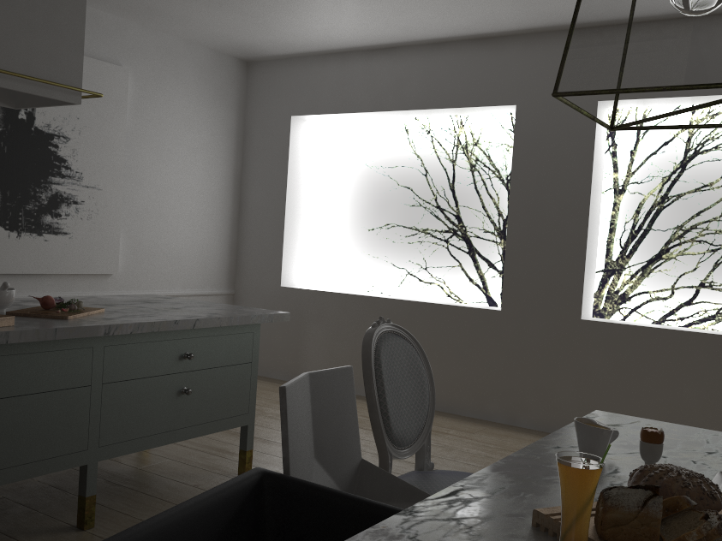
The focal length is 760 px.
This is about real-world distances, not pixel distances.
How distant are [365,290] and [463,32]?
2003 millimetres

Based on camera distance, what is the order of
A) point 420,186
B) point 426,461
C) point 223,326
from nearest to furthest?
point 426,461
point 223,326
point 420,186

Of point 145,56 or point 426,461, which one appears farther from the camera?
point 145,56

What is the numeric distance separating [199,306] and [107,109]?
2036mm

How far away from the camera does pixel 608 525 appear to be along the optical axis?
1.16 meters

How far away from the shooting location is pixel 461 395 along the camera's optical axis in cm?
483

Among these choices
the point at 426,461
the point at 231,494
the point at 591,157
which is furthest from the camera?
the point at 591,157

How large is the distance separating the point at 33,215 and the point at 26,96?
1.57 metres

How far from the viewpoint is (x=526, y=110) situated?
461 cm

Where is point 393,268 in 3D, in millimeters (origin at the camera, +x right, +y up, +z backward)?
(238, 16, -5581)

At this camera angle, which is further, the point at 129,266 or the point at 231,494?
the point at 129,266

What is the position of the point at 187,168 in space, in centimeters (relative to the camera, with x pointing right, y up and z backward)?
(-123, 73, -536)

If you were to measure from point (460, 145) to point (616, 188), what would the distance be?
1.11 meters

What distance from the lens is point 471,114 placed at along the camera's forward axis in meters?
5.25

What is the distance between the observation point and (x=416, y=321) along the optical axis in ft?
16.4

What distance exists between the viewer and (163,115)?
203 inches

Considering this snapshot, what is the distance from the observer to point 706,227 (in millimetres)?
4450

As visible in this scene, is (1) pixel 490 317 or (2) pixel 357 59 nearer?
(1) pixel 490 317

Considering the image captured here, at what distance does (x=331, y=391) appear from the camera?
180 centimetres

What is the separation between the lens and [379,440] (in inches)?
81.5

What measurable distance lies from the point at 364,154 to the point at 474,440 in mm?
2441

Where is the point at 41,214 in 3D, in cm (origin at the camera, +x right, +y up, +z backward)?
(-185, 33, -437)

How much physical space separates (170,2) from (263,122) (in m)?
1.44
